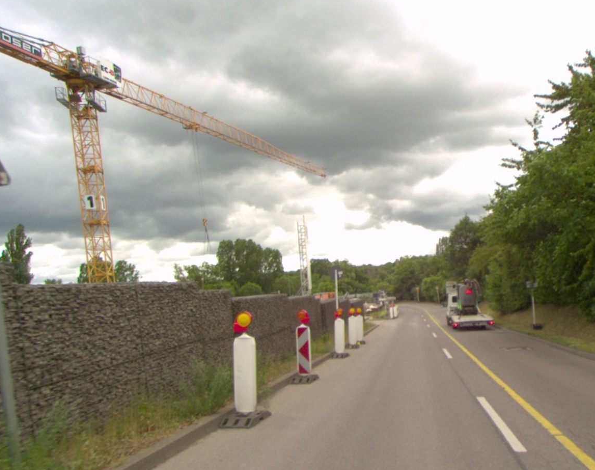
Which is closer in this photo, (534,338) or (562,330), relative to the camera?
(534,338)

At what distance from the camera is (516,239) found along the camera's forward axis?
61.2 ft

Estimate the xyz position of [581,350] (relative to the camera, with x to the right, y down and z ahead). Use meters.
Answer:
(8.43, 3.28, 12.20)

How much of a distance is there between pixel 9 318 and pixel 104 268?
4890cm

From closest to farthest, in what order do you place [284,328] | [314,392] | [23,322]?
1. [23,322]
2. [314,392]
3. [284,328]

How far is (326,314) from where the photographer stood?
20.4 meters

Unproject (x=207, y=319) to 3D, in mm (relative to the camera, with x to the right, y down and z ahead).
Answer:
(-1604, 1658, 9625)

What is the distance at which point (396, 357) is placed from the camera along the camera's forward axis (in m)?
14.6

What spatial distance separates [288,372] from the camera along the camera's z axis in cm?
1147

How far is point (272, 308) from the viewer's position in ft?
42.8

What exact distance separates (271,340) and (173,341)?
4.87m

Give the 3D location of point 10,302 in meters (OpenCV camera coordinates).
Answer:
(-2.60, 0.70, 5.19)

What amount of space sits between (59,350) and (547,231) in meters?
17.0

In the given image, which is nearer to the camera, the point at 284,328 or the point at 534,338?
the point at 284,328

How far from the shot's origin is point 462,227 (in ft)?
174

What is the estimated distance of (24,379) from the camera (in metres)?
5.17

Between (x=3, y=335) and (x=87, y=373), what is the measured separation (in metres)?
1.42

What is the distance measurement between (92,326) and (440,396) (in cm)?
551

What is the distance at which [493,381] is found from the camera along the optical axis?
9.01m

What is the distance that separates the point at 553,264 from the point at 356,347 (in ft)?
26.8

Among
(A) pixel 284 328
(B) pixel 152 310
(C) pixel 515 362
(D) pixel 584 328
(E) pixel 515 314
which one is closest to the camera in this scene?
(B) pixel 152 310

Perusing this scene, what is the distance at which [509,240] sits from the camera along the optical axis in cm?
1845

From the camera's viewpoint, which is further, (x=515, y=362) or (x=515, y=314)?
(x=515, y=314)
